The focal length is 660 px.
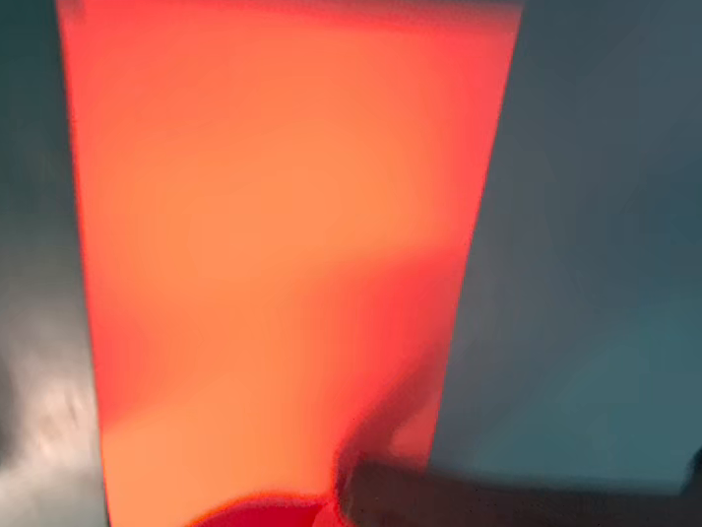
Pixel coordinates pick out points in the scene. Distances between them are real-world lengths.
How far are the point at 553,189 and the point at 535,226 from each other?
0.01 metres

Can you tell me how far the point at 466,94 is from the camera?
15.6 cm

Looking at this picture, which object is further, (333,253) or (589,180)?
(589,180)

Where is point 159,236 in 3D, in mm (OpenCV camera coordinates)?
(-33, -4, 110)

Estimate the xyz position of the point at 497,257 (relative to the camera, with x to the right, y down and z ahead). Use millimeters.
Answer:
(40, 0, 190)

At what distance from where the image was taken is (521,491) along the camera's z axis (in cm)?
15.4

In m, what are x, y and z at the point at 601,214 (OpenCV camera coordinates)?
(0.080, -0.013, 0.227)

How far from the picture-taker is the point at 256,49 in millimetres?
113

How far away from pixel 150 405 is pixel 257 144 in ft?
0.16

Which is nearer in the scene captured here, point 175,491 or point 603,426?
point 175,491

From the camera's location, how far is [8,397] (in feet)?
0.32

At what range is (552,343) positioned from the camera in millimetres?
232

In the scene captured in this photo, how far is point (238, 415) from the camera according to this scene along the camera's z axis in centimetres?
13.4

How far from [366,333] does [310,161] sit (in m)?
0.04

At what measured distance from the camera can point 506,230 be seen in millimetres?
189

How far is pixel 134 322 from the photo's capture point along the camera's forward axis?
0.11m

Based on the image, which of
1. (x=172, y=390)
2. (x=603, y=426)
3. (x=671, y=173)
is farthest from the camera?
(x=603, y=426)

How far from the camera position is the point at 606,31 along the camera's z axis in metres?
0.19

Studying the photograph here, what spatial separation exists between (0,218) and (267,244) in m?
0.05

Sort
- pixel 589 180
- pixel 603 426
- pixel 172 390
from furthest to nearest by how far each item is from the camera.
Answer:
1. pixel 603 426
2. pixel 589 180
3. pixel 172 390

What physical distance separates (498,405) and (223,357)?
12.0 cm

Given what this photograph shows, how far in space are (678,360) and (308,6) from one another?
0.29 metres
